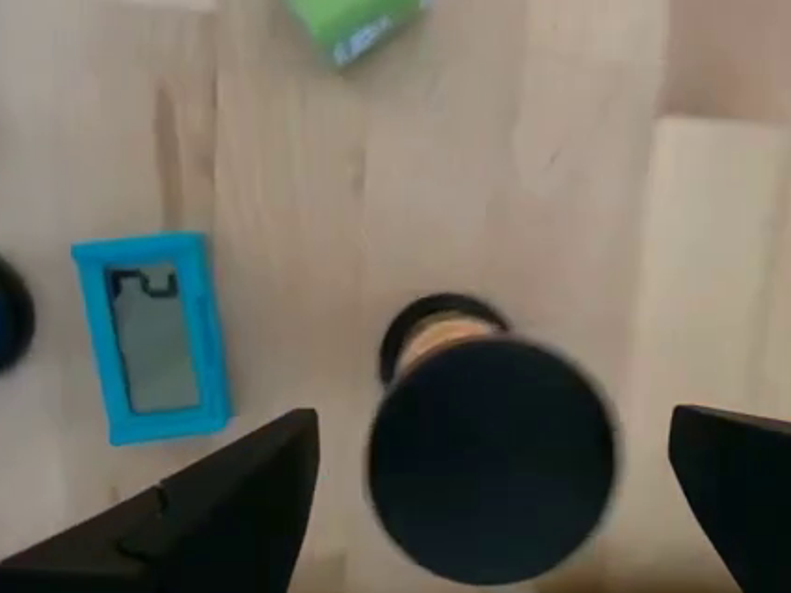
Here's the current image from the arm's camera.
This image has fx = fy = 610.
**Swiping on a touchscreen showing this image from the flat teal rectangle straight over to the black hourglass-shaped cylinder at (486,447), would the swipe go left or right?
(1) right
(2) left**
1

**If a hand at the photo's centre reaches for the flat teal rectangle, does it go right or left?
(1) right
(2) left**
2

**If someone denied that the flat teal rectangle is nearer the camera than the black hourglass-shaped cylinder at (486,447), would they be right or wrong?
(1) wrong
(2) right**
2

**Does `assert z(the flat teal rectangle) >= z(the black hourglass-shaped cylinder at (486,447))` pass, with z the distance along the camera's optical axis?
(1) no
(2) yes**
2

